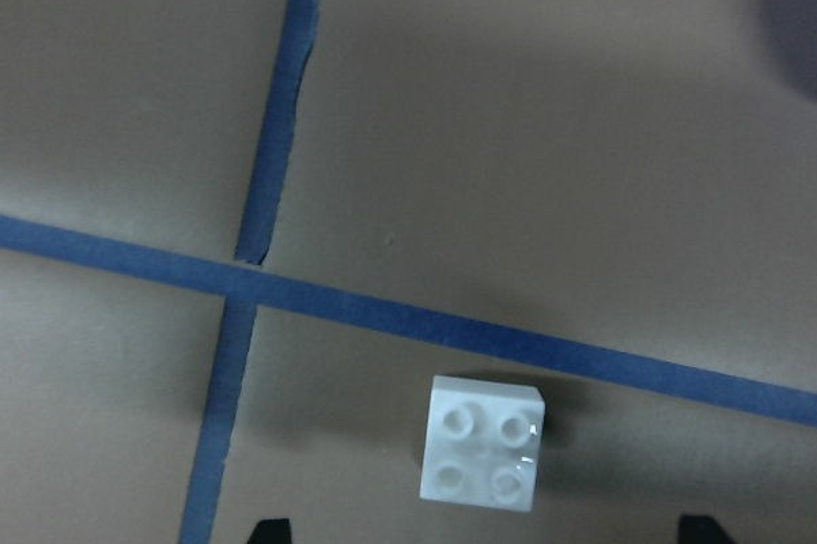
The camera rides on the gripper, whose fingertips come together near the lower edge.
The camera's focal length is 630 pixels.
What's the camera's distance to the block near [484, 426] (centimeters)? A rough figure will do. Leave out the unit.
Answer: 18
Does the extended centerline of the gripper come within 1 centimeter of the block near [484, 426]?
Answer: No
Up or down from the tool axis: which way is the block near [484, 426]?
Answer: up
